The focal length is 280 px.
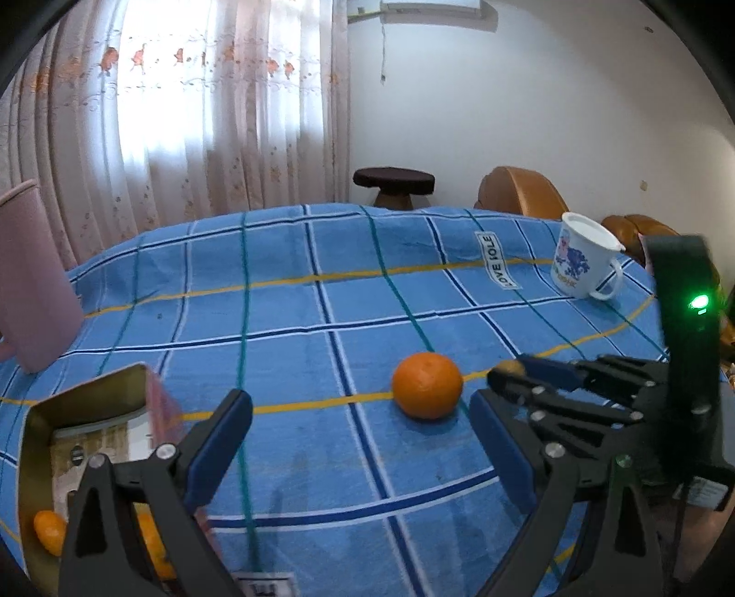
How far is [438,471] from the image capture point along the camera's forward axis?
14.6cm

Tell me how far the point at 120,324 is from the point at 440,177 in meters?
2.44

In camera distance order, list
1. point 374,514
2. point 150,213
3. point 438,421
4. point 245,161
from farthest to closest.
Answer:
point 245,161, point 150,213, point 438,421, point 374,514

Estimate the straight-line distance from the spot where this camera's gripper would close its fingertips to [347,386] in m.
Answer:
0.07

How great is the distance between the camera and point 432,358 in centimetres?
18.1

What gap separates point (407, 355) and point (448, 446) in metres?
0.09

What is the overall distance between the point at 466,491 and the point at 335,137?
92.17 inches

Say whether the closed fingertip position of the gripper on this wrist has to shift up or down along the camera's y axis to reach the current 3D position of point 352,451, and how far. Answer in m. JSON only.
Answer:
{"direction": "down", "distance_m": 0.049}

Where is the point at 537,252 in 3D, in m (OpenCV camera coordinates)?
(0.269, -0.094, 0.358)

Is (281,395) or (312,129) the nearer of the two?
(281,395)

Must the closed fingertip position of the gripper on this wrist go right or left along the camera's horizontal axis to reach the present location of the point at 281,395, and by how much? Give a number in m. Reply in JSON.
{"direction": "left", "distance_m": 0.055}

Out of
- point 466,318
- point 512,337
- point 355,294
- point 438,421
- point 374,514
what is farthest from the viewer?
point 355,294

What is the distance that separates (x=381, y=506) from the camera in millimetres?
129

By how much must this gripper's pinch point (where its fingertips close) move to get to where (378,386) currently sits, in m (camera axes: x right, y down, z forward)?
(0.014, 0.018, 0.068)

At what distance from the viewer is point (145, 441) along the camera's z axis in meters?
0.14

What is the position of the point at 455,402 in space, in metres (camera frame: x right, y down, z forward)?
(0.063, 0.058, 0.171)

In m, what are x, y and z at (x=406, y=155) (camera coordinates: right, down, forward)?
(0.404, -1.360, 2.109)

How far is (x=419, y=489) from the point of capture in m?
0.14

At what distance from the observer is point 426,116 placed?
1.86m

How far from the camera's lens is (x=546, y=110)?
4.736ft

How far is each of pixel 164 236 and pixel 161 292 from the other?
8.2 centimetres

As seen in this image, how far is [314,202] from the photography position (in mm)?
1951

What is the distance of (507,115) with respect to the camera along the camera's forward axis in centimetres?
161.7

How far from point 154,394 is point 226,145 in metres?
1.29

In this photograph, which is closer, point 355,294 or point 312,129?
point 355,294

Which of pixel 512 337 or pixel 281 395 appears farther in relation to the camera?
pixel 512 337

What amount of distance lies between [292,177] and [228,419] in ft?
5.96
